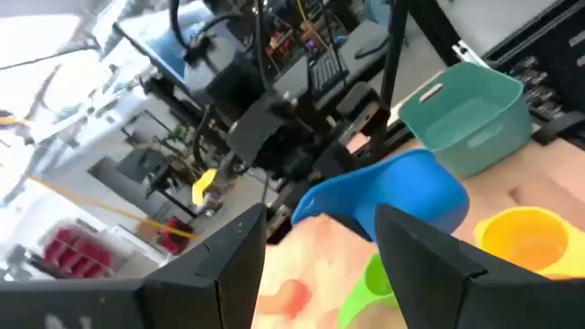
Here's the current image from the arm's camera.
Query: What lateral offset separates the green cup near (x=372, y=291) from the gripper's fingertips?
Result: Roughly 90 millimetres right.
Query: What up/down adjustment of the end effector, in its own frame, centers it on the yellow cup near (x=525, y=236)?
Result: I'd say 120 millimetres down.
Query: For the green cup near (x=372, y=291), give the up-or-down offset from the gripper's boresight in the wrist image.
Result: Just 226 millimetres down.
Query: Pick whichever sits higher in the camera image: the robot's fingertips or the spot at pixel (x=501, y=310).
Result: In the camera image, the robot's fingertips appear higher than the spot at pixel (x=501, y=310).
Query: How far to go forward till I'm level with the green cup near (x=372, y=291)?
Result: 209 millimetres or so.
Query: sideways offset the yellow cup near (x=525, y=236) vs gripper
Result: 234 millimetres right to line up with the yellow cup near (x=525, y=236).
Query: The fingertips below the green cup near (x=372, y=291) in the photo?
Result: Nope.
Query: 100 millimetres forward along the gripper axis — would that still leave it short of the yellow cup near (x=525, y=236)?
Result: Yep
